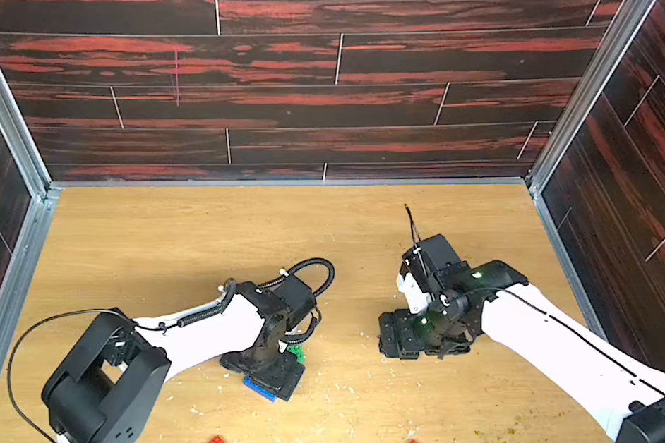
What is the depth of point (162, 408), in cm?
89.2
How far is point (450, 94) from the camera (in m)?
1.06
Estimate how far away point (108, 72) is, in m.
1.01
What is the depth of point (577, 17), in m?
0.94
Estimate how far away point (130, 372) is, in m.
0.49
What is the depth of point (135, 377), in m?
0.48
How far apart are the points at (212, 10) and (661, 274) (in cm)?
88.4
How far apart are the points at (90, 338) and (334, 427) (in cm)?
51.4
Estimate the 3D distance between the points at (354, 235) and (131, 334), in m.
0.71
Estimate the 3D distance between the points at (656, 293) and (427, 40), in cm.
59.1
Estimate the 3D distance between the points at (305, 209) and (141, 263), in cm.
38.6
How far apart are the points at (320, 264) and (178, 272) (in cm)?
36.8
